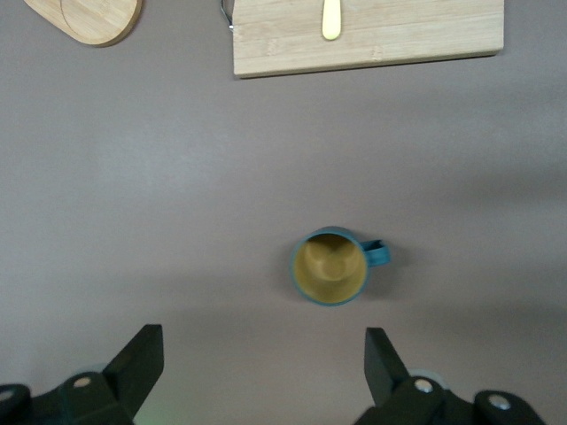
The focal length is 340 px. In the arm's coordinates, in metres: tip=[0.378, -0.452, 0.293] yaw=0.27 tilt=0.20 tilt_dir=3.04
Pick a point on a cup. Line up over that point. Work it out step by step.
Cup: at (330, 268)
Spot straight below the gripper: (319, 259)
Offset right in the picture ~ 0.013 m
Offset up in the picture ~ -0.012 m
Picture right, in the arm's axes = (cos(yaw), sin(yaw)) = (cos(0.27), sin(0.27)) = (0.964, 0.267)
Picture up, in the arm's axes = (-sin(yaw), cos(yaw)) = (-0.267, 0.964)
Move = offset right * picture right + offset up * picture up = 0.013 * (0.964, 0.267) + (-0.012) * (-0.267, 0.964) = (0.016, -0.008) m
Target = tip + move = (0.378, -0.452) + (0.016, -0.008) = (0.394, -0.460) m
Distance to move = sqrt(0.016**2 + (-0.008)**2) = 0.018 m
Lined up to begin with (within 0.02 m)? 0.018 < 0.02, so yes
